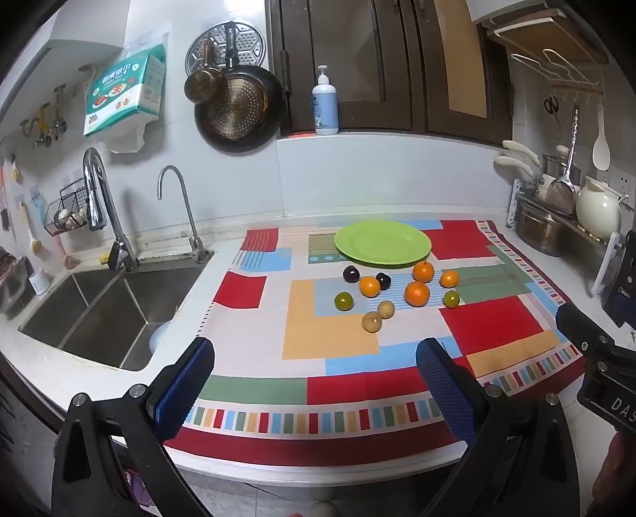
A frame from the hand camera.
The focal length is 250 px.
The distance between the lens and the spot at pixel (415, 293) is 347 mm.
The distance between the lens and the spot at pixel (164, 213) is 608 mm.
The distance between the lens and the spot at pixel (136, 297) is 609 mm.
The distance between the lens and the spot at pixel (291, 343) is 320 mm.
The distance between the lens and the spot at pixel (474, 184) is 569 mm.
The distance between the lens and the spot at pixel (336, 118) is 511 mm.
